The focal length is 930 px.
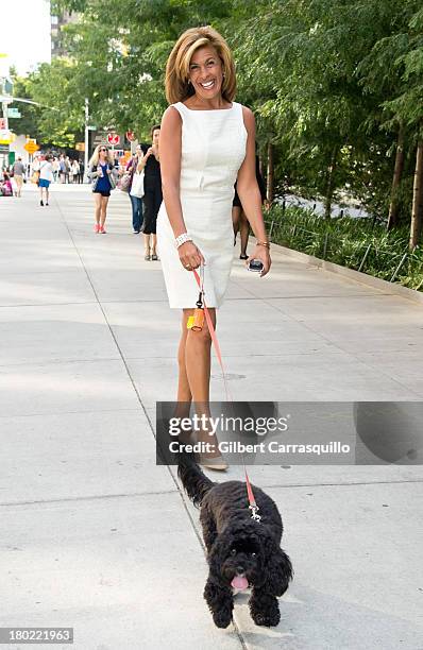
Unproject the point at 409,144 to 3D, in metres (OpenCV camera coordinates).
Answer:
(2.79, -2.54, 13.14)

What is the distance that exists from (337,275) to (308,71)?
283 centimetres

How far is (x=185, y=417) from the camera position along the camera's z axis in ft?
16.4

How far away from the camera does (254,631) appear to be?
3143 millimetres

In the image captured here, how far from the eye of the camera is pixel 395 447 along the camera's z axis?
5047 mm

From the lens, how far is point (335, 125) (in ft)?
44.4

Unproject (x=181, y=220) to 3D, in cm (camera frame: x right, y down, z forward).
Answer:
(-14, -49, 436)

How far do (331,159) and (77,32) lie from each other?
614 inches

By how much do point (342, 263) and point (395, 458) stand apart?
27.3 feet

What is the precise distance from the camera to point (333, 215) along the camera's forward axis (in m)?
20.2

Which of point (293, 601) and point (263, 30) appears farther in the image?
point (263, 30)

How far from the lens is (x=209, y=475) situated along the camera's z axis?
456 cm

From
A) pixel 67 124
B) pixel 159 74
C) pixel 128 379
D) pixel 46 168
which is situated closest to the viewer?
pixel 128 379

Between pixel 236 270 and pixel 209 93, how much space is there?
8.56 metres

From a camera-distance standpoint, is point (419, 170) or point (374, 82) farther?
point (419, 170)

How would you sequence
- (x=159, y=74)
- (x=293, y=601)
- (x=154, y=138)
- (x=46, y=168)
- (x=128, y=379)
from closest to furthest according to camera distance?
(x=293, y=601), (x=128, y=379), (x=154, y=138), (x=159, y=74), (x=46, y=168)

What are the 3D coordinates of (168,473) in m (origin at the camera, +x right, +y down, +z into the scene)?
(-0.21, 0.74, 4.65)

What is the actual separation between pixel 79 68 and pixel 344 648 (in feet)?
77.5

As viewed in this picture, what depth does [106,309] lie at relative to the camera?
9.50 metres

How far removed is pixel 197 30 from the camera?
4414mm

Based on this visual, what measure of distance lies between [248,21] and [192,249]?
27.3ft

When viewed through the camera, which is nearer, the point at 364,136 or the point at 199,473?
the point at 199,473

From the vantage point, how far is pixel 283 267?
44.6 ft
